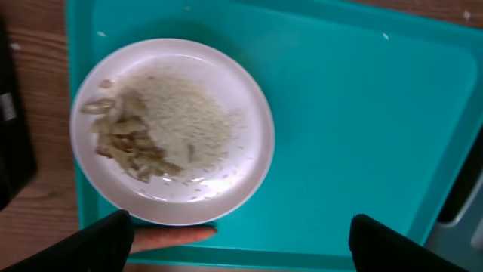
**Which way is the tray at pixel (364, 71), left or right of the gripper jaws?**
right

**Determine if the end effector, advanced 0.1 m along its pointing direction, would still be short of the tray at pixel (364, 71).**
yes

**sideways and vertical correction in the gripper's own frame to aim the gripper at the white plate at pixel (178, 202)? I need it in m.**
left 0.070, then down 0.113

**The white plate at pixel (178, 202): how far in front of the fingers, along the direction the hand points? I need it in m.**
0.141

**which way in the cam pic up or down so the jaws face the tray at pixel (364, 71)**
up

